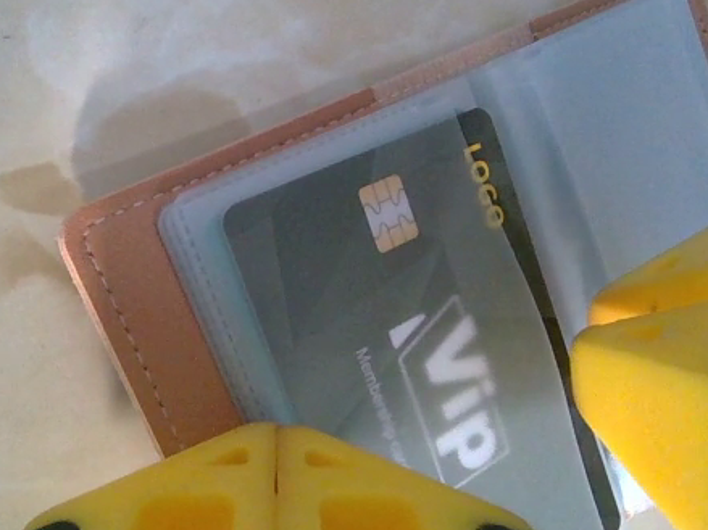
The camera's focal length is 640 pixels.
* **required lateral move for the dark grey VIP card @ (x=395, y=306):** right
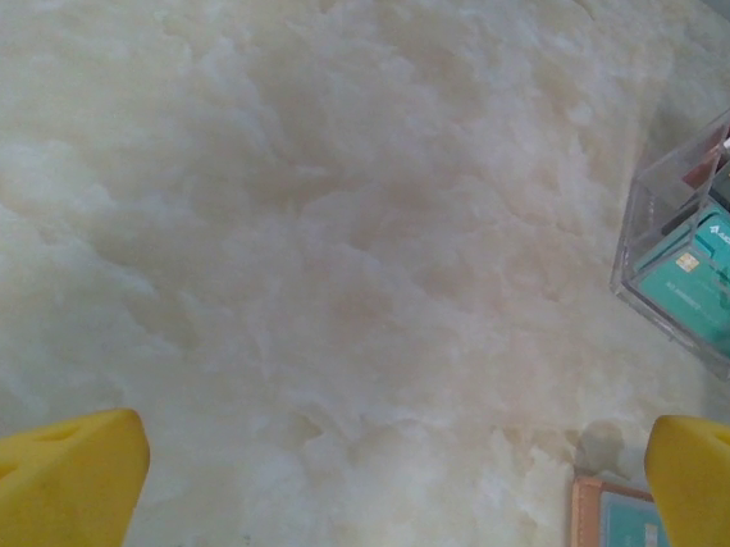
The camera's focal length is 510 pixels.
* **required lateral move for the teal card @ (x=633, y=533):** right
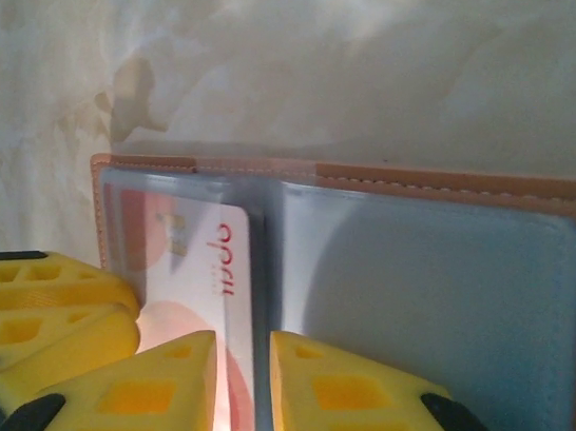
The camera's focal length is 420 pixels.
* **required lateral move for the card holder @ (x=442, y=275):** right
